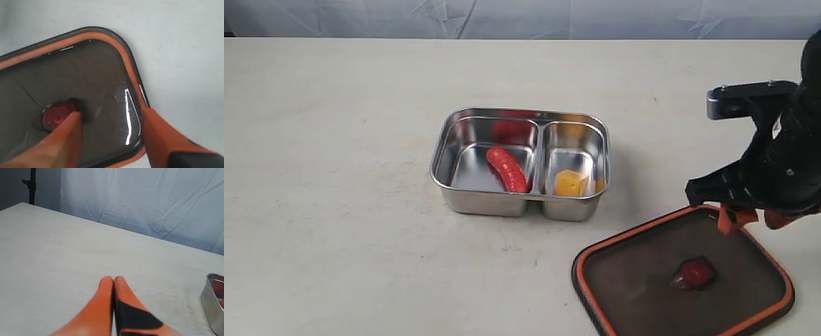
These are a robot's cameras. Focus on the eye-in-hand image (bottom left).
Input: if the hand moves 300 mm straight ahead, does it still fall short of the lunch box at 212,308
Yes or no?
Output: No.
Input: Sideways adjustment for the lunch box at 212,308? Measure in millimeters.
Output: 200 mm right.
